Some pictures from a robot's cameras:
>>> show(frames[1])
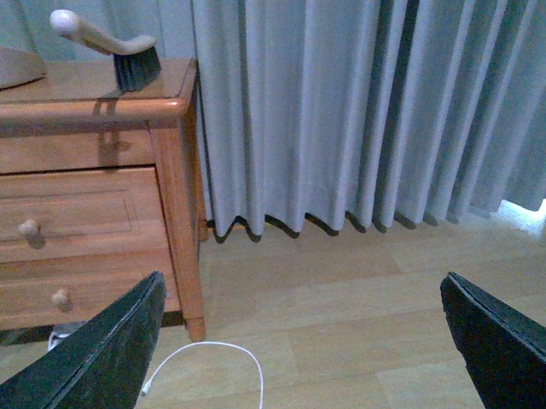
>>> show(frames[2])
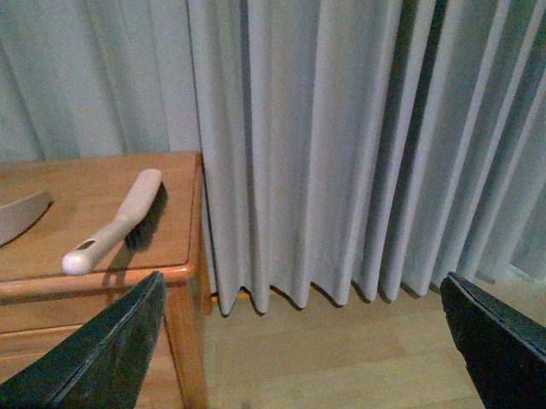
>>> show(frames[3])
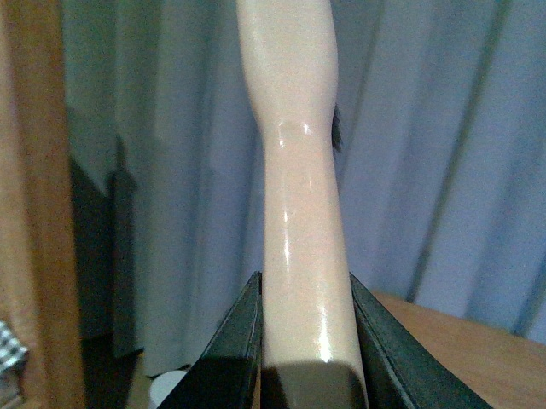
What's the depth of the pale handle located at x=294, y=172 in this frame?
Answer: 9.7 centimeters
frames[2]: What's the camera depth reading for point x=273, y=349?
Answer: 90.9 centimeters
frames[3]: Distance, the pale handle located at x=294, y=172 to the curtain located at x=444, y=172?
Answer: 58.7 centimeters
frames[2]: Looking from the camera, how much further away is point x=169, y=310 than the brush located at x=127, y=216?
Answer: 6.5 centimeters
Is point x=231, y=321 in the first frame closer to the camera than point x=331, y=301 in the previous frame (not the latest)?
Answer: Yes
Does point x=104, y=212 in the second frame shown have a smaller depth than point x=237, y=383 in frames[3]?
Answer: No
